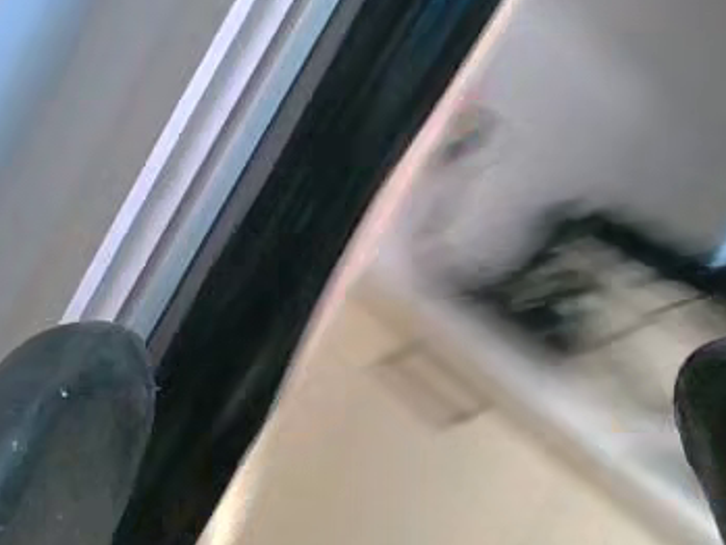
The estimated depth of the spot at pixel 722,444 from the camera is 94mm.
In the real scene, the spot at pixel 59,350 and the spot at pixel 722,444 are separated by 72mm, point to point.
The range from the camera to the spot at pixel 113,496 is 89mm.
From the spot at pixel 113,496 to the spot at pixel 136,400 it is 11mm.
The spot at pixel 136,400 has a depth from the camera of 94mm.
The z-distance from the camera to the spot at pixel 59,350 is 84mm.
